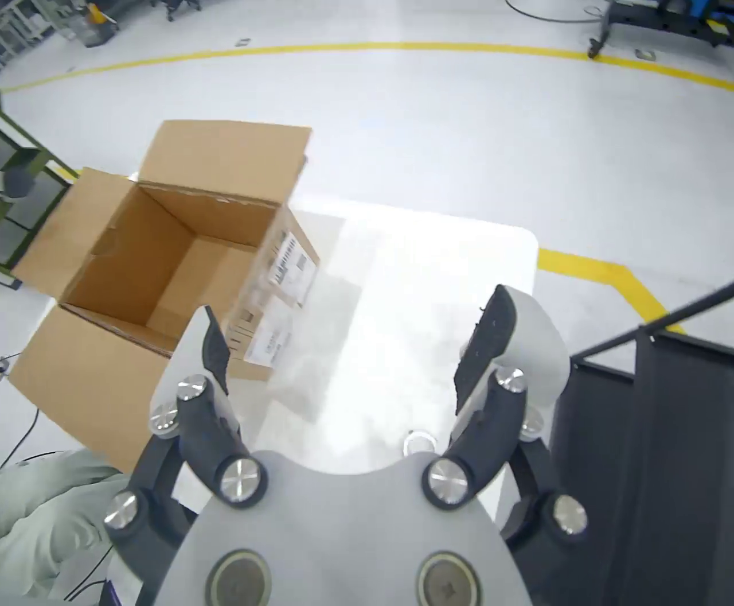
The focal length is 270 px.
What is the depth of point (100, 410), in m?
0.301
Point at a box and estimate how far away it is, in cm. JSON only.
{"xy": [128, 257], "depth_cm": 47.1}
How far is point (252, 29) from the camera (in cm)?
227.2
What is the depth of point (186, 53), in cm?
232.1
